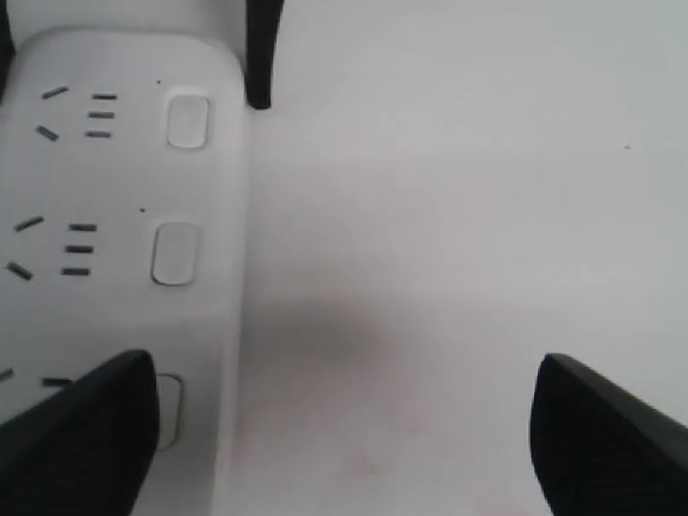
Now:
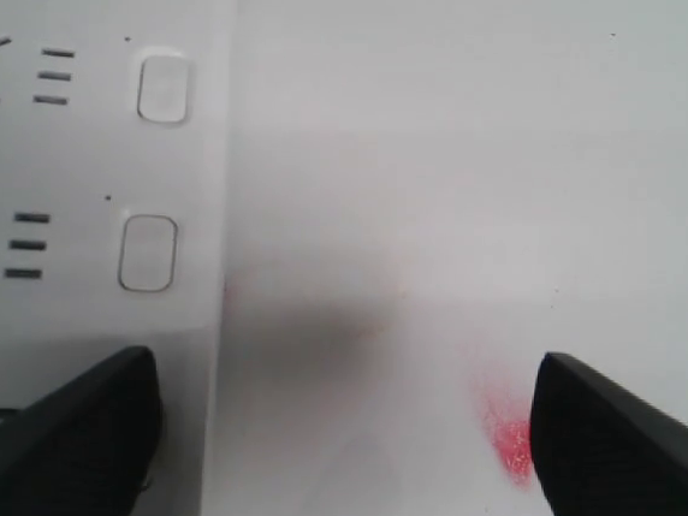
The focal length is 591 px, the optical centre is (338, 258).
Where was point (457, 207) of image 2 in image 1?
[448, 362]
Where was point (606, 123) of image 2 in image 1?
[597, 271]
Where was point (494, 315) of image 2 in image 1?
[485, 471]
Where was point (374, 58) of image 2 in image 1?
[369, 222]
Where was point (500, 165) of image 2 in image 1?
[490, 318]
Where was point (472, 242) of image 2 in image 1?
[462, 396]
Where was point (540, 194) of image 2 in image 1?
[530, 345]
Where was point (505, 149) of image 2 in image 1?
[495, 302]
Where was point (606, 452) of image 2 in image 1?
on the gripper
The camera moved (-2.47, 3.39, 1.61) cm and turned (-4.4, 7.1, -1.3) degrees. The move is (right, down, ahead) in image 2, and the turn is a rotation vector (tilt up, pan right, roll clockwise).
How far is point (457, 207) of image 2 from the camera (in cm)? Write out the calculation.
Match in image 1: (448, 362)
Lens distortion: small
With the camera's turn undone = (448, 362) rotated by (4.4, -7.1, 1.3) degrees = (371, 316)
Shift in y = 316 - 207 = 109 px
Pixels from centre = 316 - 258 = 58 px
Depth = (focal length * move down - pixels from centre * move ahead) / shift = (591 * 3.39 - 58 * 1.61) / 109 = (2003.49 - 93.38) / 109 = 1910.11 / 109 = 17.5 cm
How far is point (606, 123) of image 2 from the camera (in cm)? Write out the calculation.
Match in image 1: (597, 271)
Lens distortion: small
With the camera's turn undone = (597, 271) rotated by (4.4, -7.1, 1.3) degrees = (514, 231)
Shift in y = 231 - 123 = 108 px
Pixels from centre = 231 - 258 = -27 px
Depth = (focal length * move down - pixels from centre * move ahead) / shift = (591 * 3.39 - (-27) * 1.61) / 108 = (2003.49 - (-43.47)) / 108 = 2046.96 / 108 = 19.0 cm
